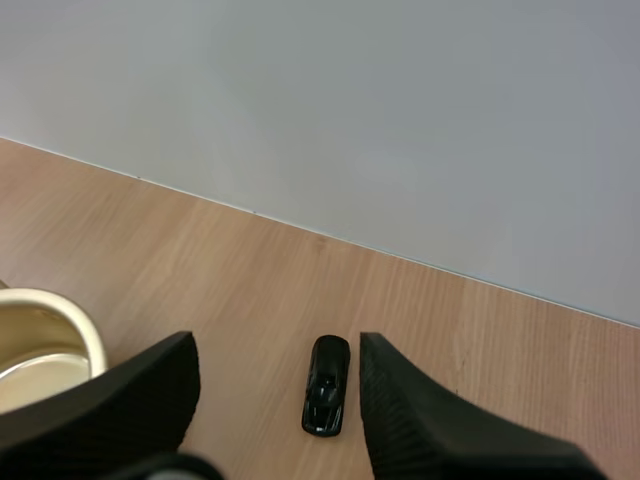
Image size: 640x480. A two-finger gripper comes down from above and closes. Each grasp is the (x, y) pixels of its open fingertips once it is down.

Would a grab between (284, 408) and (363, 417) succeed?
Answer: Yes

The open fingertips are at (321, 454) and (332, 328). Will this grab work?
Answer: Yes

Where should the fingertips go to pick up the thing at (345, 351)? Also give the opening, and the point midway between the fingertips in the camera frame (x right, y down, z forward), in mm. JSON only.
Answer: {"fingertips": [[292, 380], [362, 391]], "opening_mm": 50, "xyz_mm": [3, 101, 276]}

